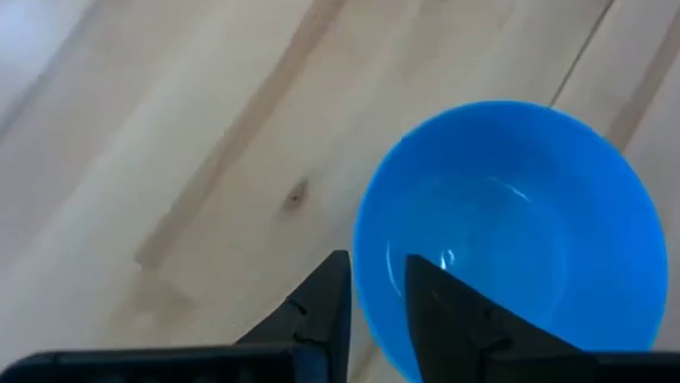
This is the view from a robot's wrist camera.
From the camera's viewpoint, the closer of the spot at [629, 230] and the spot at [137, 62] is the spot at [629, 230].
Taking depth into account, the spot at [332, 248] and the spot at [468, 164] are 8 cm apart.
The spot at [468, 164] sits 18 cm from the camera.
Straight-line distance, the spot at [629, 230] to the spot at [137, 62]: 24 cm.
